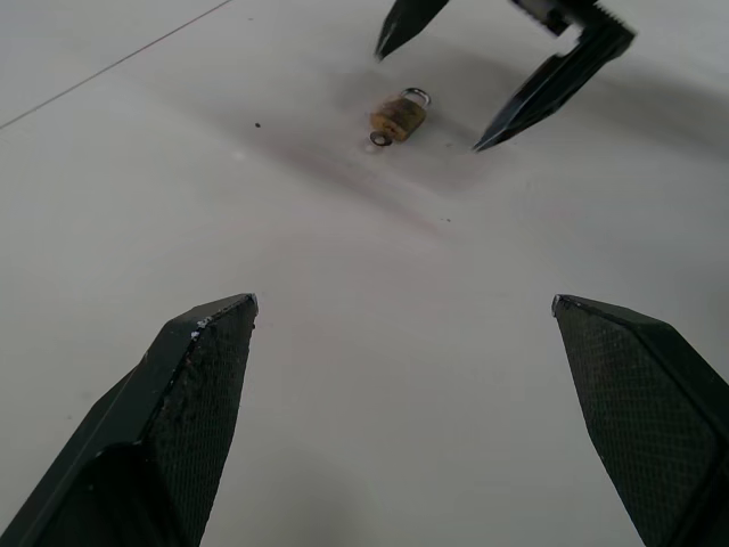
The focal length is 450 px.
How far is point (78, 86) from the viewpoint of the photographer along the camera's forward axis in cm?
23.4

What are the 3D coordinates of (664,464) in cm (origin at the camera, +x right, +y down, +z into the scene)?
(4.5, 2.8, 6.5)

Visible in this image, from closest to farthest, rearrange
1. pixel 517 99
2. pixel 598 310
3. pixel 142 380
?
pixel 142 380
pixel 598 310
pixel 517 99

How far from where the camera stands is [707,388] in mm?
62

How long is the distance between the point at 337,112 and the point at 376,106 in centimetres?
2.3

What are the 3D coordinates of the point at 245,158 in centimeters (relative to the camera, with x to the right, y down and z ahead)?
(-5.8, -5.8, 22.1)

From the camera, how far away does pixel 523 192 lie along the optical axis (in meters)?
0.234

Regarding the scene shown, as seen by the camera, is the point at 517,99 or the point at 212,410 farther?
the point at 517,99

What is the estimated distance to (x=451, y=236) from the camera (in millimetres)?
215

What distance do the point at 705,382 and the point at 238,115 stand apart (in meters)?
0.230

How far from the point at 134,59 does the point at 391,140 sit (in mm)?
151

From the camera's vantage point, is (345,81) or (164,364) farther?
(345,81)

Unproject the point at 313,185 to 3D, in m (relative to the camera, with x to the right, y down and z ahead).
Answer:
(-0.024, -0.045, 0.220)

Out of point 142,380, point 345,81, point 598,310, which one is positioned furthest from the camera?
point 345,81

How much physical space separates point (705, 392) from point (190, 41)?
0.294 m

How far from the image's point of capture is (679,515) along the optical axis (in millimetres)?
62

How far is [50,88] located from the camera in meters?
0.229

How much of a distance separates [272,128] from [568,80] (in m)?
0.143

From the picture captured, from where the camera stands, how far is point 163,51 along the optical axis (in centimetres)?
25.3

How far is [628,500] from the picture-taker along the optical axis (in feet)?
0.241

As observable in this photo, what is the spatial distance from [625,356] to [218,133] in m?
0.211

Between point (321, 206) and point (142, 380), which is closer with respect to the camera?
point (142, 380)

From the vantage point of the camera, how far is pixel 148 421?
0.057 meters
